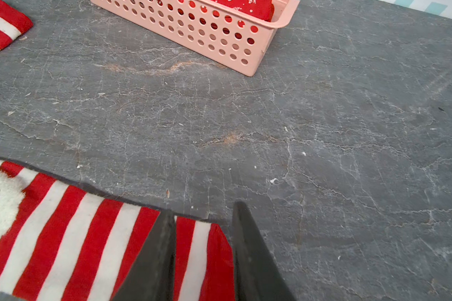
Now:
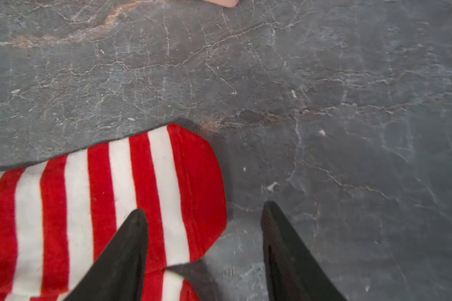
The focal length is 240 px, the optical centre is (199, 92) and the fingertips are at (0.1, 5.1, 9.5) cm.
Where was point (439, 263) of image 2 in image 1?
[382, 245]
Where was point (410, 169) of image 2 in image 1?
[358, 183]
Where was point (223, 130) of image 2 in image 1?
[242, 141]
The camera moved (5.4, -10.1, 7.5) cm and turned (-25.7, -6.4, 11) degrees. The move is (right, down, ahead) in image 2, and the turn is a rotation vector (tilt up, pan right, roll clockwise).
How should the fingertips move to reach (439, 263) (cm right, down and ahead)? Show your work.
Same point in image 1: (382, 245)
Lens distortion: small
With the camera's turn undone = (382, 245) rotated by (25.7, 6.4, -11) degrees = (415, 92)
Shift in y = 92 − 263 = -171 px
Pixels from centre = 92 − 92 = 0 px
Depth = (focal length × move down − pixels from centre × move ahead) / shift = (240 × (-10.1) − 0 × 7.5) / (-171) = (-2424 − 0) / (-171) = -2424 / (-171) = 14.2 cm
Right of the camera ≈ 14.2 cm
Down from the camera ≈ 9.5 cm
From the fingertips = (right, down, depth) − fingertips = (14.2, 9.5, 14.2) − (0.1, 5.1, 9.5) = (14.1, 4.4, 4.7) cm
If I closed now, would that point be between the fingertips? no
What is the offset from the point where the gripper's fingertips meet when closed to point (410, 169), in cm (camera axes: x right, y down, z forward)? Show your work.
Same point in image 1: (358, 183)
Lens distortion: small
With the camera's turn undone = (358, 183) rotated by (25.7, 6.4, -11) degrees = (398, 39)
Shift in y = 39 − 169 = -130 px
Pixels from centre = 39 − 92 = -53 px
Depth = (focal length × move down − pixels from centre × move ahead) / shift = (240 × (-10.1) − (-53) × 7.5) / (-130) = (-2424 − (-397.5)) / (-130) = -2026.5 / (-130) = 15.6 cm
Right of the camera ≈ 13.8 cm
Down from the camera ≈ 4.7 cm
From the fingertips = (right, down, depth) − fingertips = (13.8, 4.7, 15.6) − (0.1, 5.1, 9.5) = (13.7, -0.4, 6.1) cm
If I closed now, would that point be between the fingertips? no
